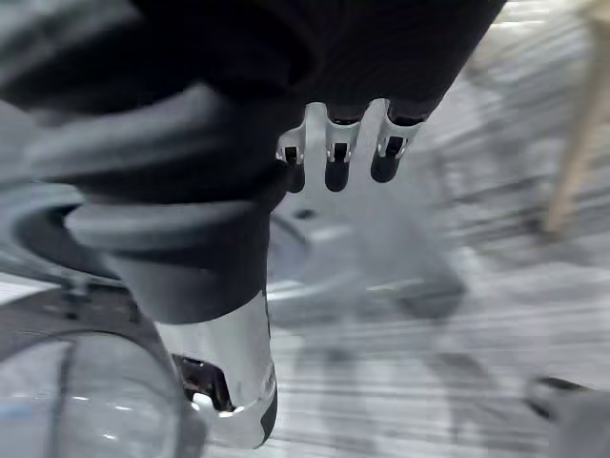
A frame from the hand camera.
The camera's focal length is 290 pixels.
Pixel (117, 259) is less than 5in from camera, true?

Yes

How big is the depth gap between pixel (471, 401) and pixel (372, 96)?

17.4in

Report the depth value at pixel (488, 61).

25.5in

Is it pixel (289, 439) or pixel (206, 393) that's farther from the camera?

Pixel (289, 439)

